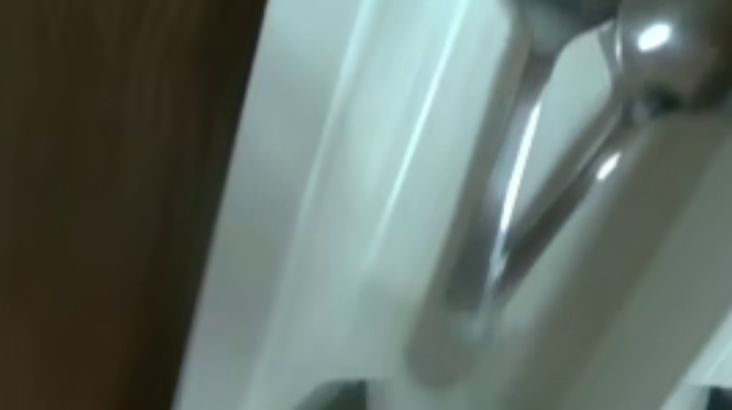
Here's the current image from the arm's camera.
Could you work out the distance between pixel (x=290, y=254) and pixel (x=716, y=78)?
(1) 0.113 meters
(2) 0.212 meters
(1) 0.113 meters
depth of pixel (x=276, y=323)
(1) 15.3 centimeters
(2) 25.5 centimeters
(2) 25.5 centimeters
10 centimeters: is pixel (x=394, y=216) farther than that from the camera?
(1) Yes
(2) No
(1) Yes
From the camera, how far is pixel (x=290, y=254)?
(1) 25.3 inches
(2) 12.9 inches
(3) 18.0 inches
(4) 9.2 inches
(4) 9.2 inches
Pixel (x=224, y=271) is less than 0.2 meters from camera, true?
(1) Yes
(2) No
(2) No
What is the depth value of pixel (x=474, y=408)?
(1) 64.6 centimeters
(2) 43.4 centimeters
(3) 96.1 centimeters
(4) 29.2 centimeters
(4) 29.2 centimeters
